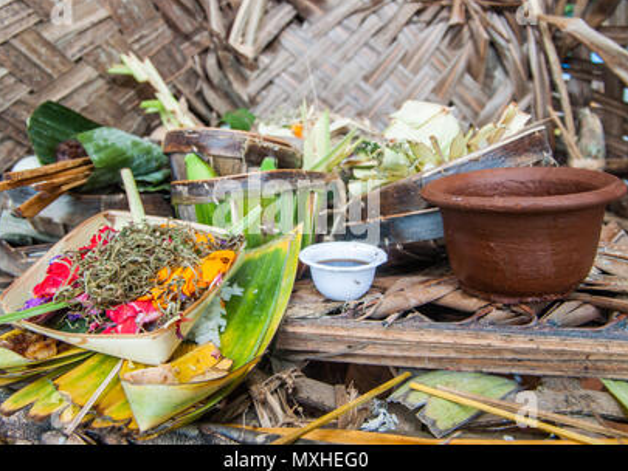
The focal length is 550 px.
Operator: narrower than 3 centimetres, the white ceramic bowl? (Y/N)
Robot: N
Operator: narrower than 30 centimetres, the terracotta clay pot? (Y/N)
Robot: Y
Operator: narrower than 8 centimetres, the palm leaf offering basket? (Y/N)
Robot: N
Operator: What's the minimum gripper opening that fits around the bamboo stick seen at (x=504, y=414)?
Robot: ~0.5 centimetres
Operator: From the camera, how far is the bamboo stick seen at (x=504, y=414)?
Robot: ~37.8 centimetres
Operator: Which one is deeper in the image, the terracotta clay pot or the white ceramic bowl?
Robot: the white ceramic bowl
